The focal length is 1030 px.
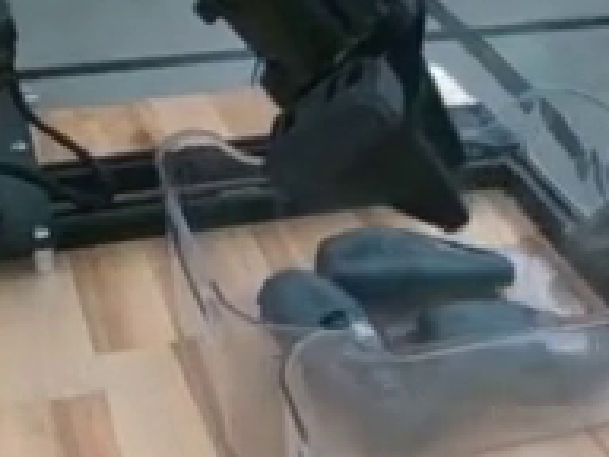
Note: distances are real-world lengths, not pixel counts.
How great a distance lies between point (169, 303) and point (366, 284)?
117 millimetres

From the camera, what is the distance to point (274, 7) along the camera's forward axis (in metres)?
0.418

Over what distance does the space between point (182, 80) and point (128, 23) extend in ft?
1.328

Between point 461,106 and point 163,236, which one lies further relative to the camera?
point 461,106

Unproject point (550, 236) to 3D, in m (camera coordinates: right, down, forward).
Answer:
(0.150, 0.006, 0.657)

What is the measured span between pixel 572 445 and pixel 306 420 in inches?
5.57

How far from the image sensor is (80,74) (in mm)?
2772

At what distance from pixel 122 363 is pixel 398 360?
0.169m

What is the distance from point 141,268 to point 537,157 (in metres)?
0.275

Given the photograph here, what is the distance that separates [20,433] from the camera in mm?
490

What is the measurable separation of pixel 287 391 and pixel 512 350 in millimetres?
102

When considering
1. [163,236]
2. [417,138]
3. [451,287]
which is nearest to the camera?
[417,138]

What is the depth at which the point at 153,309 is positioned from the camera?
579 millimetres

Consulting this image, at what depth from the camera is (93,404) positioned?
511 millimetres

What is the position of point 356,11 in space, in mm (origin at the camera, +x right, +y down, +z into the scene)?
(19, -86, 423)

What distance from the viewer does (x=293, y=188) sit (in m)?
0.398

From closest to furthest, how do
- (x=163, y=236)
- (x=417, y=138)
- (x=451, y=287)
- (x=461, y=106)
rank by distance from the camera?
(x=417, y=138) → (x=451, y=287) → (x=163, y=236) → (x=461, y=106)

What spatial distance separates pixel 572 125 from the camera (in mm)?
640

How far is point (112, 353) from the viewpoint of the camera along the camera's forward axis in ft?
1.787

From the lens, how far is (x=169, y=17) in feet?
10.238

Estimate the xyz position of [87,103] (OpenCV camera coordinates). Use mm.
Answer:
(-566, -320, 2651)

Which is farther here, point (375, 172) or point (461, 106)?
point (461, 106)

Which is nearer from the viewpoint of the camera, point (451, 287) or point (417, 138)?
point (417, 138)
